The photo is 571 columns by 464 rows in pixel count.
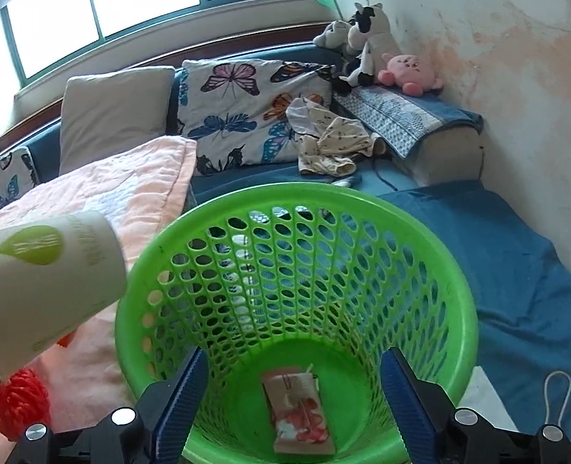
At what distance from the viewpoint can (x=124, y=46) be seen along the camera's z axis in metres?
1.515

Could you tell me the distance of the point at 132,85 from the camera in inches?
41.47

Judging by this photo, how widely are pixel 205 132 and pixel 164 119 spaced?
19.8 cm

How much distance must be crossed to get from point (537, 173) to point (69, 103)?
1.608 m

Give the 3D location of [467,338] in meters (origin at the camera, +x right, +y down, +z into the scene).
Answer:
(0.123, 0.069, 0.184)

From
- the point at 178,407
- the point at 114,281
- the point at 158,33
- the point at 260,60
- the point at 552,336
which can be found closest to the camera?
the point at 178,407

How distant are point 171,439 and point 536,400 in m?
0.545

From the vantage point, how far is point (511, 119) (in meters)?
0.645

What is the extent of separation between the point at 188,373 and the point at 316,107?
1.100 meters

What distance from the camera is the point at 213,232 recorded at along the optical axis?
315 millimetres

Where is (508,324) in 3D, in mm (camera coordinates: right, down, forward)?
(402, 154, 460)

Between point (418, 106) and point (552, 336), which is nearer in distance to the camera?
point (552, 336)

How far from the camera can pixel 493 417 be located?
1.126 ft

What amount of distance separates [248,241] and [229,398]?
196 millimetres

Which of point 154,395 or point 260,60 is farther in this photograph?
point 260,60

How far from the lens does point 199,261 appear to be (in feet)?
1.014

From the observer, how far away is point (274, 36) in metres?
1.386

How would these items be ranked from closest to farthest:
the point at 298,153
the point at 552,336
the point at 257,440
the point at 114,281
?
the point at 114,281 < the point at 257,440 < the point at 552,336 < the point at 298,153

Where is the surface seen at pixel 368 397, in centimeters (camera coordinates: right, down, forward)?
(10.5, 20.8, 36.1)

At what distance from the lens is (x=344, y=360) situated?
41.0cm

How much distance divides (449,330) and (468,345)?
1.08 inches

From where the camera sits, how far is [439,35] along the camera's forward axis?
80.8 centimetres

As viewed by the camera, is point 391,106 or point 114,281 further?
point 391,106
